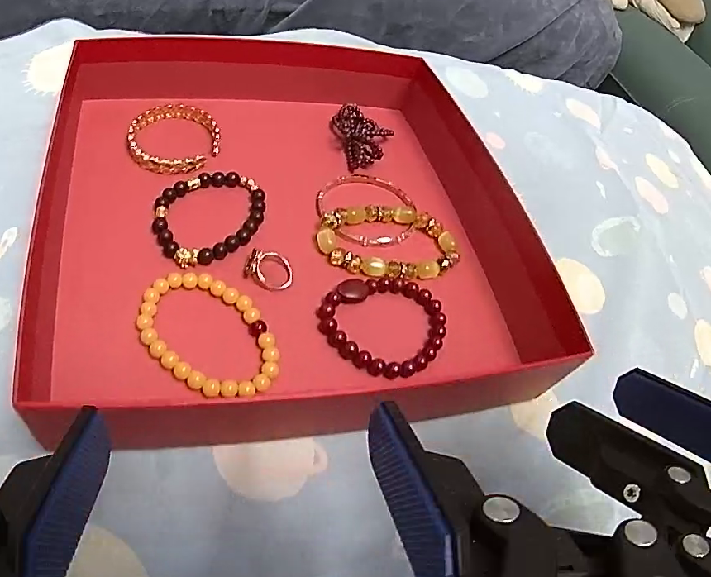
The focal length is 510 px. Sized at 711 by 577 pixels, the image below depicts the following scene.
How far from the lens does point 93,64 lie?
0.267 meters

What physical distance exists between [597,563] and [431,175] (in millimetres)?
290

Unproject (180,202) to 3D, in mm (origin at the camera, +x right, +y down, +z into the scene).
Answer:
(-93, -47, 260)

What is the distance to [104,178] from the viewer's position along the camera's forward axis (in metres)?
0.252

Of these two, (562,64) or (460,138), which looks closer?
(460,138)

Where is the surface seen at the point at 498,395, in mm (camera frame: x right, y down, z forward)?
(67, 48, 225)

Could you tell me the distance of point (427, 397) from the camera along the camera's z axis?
197 mm

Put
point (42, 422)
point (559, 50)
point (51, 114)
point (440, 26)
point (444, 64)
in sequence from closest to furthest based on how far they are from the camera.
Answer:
point (42, 422), point (51, 114), point (444, 64), point (440, 26), point (559, 50)

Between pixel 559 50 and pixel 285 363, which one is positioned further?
pixel 559 50

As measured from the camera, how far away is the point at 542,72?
1019 millimetres

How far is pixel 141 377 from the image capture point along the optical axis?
19.7 cm

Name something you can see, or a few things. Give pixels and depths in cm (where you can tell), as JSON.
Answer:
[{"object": "red box", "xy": [500, 203], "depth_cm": 28.2}, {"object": "ring", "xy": [269, 269]}, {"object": "orange bead bracelet", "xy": [207, 345]}, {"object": "dark bead string", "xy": [357, 131]}]

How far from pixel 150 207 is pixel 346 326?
0.121m

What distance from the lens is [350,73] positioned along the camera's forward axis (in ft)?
1.104

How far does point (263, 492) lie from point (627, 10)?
161.1 centimetres

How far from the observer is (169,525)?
0.555 feet

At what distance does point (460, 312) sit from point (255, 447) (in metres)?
0.135

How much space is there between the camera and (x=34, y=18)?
22.61 inches
